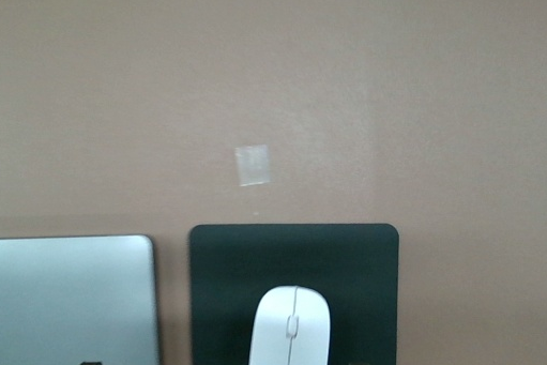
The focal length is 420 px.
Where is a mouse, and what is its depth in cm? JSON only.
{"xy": [290, 330], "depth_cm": 31.6}
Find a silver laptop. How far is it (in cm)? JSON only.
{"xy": [8, 314], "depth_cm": 33.0}
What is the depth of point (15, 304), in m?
0.329
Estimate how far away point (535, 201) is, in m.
0.305
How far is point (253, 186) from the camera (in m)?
0.320
